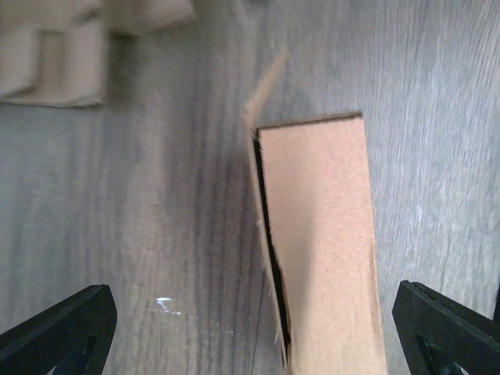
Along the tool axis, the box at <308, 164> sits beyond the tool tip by 6.5 centimetres.
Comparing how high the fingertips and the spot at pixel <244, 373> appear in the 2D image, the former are higher.
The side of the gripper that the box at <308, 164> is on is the right.
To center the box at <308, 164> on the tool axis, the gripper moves 2.5 centimetres to the right and 2.2 centimetres up.
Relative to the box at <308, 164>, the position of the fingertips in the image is lower.
